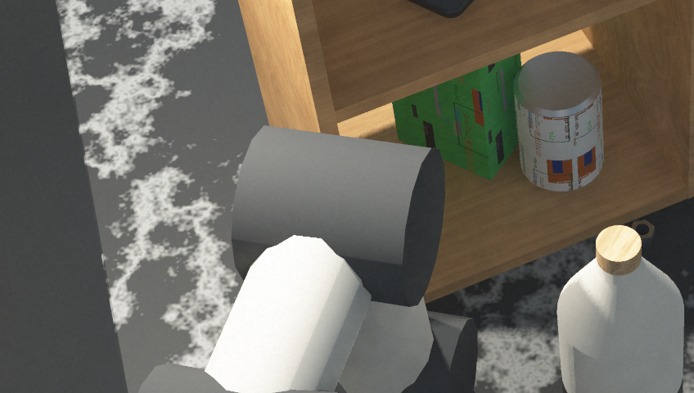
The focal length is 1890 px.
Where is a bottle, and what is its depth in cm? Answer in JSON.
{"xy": [620, 322], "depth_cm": 127.6}
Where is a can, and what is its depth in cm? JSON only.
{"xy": [559, 120], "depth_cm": 157.9}
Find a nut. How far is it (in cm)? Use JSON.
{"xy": [646, 228], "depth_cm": 163.5}
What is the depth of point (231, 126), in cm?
177.5
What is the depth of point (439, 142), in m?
1.681
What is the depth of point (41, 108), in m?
3.038
